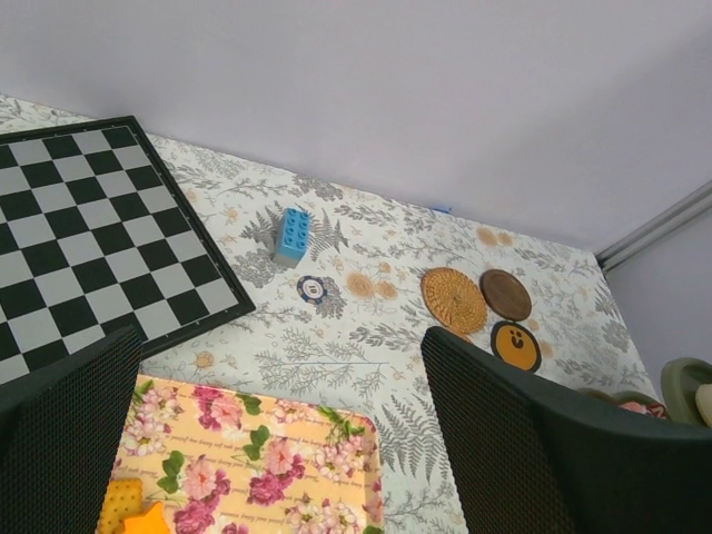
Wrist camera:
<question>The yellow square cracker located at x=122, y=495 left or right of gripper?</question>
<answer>left</answer>
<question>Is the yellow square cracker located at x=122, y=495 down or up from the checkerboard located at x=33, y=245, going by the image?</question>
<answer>down</answer>
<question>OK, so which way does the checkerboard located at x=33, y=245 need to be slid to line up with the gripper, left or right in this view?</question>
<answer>right</answer>
